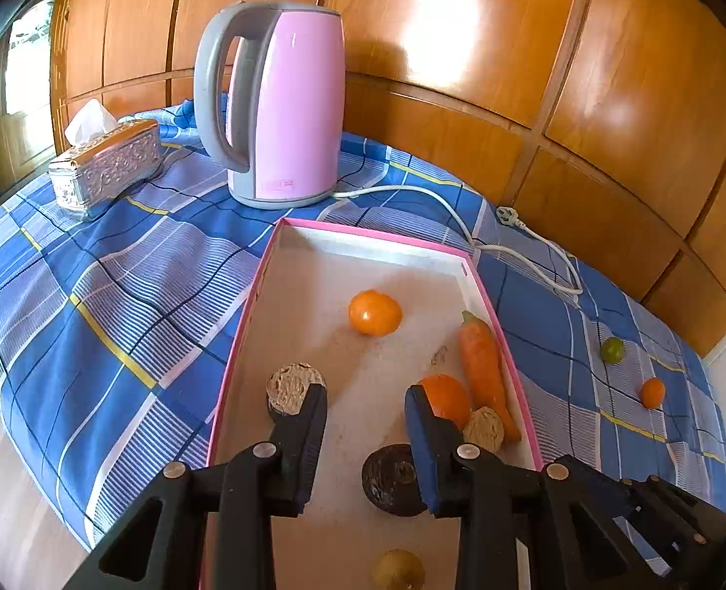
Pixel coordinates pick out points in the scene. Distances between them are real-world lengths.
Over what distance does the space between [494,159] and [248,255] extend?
0.39 meters

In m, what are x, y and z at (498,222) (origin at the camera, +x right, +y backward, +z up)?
(0.217, -0.447, 0.120)

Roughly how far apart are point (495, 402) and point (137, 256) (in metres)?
0.34

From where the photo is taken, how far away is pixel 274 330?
20.6cm

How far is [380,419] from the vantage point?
7.04 inches

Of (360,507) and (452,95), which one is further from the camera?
(452,95)

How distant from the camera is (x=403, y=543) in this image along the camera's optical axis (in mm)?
123

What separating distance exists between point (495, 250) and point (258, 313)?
0.876 ft

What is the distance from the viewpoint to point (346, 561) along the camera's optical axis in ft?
0.36

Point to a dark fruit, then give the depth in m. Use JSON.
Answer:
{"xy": [392, 480], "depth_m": 0.132}

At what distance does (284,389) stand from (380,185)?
1.147 feet

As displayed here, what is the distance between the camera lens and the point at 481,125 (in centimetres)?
39.0

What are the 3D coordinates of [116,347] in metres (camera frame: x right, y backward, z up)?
(-0.182, -0.166, -0.036)

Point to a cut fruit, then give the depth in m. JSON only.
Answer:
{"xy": [295, 389], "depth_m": 0.153}

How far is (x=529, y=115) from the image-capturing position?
35.1 centimetres

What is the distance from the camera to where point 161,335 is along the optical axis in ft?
0.60

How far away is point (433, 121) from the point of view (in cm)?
41.1

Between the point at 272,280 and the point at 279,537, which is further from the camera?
the point at 272,280

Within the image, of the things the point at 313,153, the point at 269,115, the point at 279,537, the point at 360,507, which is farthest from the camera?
the point at 313,153
